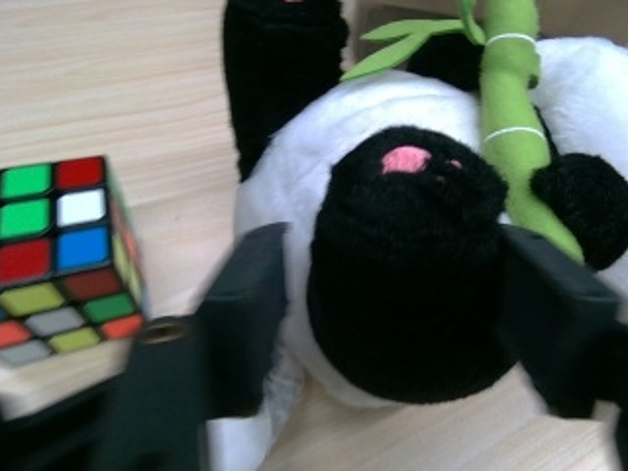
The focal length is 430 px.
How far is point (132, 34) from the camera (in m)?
0.322
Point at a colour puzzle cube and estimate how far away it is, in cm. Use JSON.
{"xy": [40, 269], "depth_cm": 14.1}
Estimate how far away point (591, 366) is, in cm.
7.1
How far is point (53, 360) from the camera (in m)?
0.178
